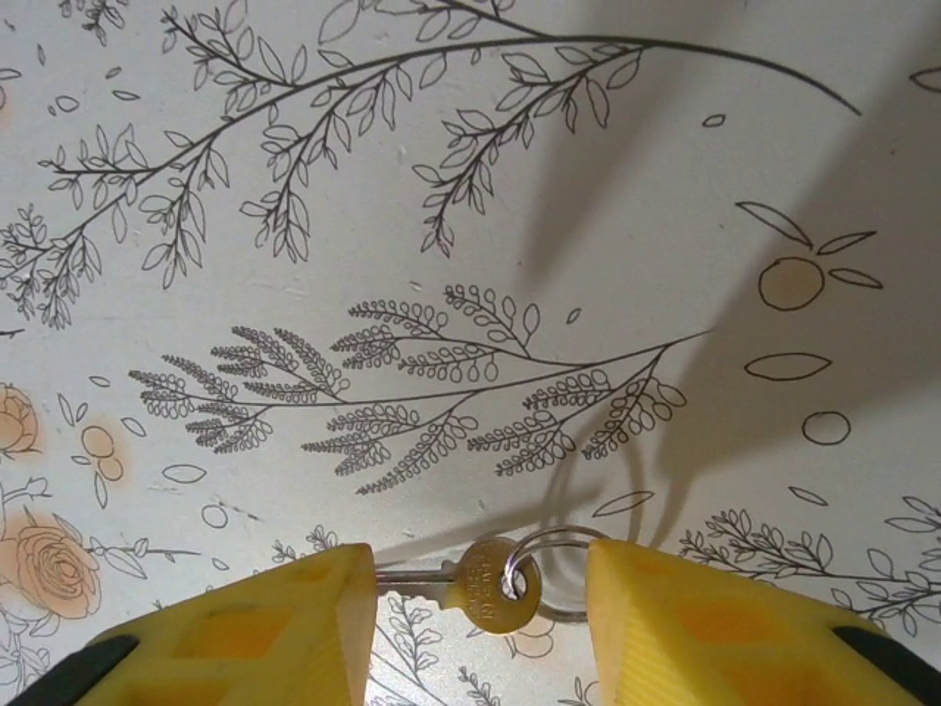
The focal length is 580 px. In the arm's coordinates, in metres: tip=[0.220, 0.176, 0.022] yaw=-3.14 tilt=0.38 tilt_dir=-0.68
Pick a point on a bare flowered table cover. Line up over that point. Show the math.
Bare flowered table cover: pixel (409, 278)
Going straight down, the gripper lands at: (499, 538)
Error right in the picture ≈ -0.015 m
Error up in the picture ≈ 0.047 m
Picture right, in the arm's axes = (cos(yaw), sin(yaw)) = (cos(-3.14), sin(-3.14)) = (-1.000, -0.002)
Picture up, in the arm's axes = (-sin(yaw), cos(yaw)) = (0.002, -1.000)
Move = error right × picture right + error up × picture up = -0.015 × (-1.000, -0.002) + 0.047 × (0.002, -1.000) = (0.015, -0.047) m
New position = tip + move = (0.220, 0.176) + (0.015, -0.047) = (0.235, 0.129) m
Length of the move = √(0.015² + (-0.047)²) = 0.049 m
Already lined up (within 0.02 m)? 0.049 ≥ 0.02, so no
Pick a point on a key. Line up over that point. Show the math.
Key: pixel (468, 584)
Going straight down, the gripper lands at: (499, 538)
Error right in the picture ≈ -0.005 m
Error up in the picture ≈ -0.008 m
Picture right, in the arm's axes = (cos(yaw), sin(yaw)) = (cos(-3.14), sin(-3.14)) = (-1.000, -0.002)
Picture up, in the arm's axes = (-sin(yaw), cos(yaw)) = (0.002, -1.000)
Move = error right × picture right + error up × picture up = -0.005 × (-1.000, -0.002) + (-0.008) × (0.002, -1.000) = (0.005, 0.008) m
New position = tip + move = (0.220, 0.176) + (0.005, 0.008) = (0.225, 0.184) m
Length of the move = √(0.005² + 0.008²) = 0.009 m
Already lined up (within 0.02 m)? 0.009 < 0.02, so yes
